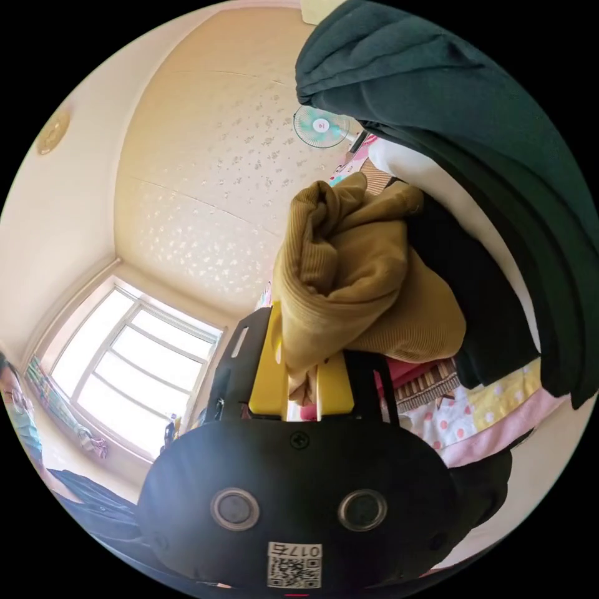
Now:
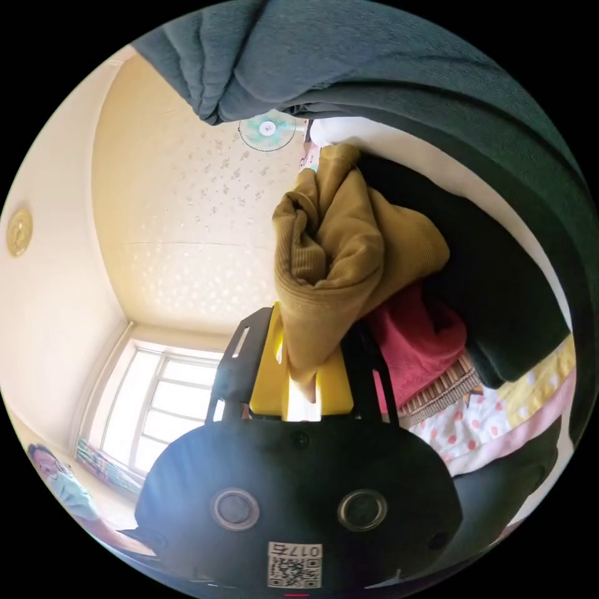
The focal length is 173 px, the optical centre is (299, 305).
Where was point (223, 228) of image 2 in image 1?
[241, 200]
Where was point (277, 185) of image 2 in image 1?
[307, 181]
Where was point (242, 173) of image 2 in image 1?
[280, 156]
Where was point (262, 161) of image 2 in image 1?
[303, 153]
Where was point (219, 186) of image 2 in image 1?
[253, 160]
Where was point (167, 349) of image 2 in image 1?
[144, 297]
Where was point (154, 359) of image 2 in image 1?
[128, 302]
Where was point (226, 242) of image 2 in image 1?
[239, 215]
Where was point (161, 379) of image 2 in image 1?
[128, 324]
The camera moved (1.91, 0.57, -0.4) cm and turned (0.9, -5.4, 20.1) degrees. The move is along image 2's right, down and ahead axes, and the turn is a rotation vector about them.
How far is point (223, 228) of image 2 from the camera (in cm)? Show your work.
In image 1: (241, 200)
Lens distortion: too large to triangulate
Depth by eye ≈ 165.4 cm
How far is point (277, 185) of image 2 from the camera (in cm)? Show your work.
In image 1: (307, 181)
Lens distortion: too large to triangulate
Depth by eye ≈ 146.1 cm
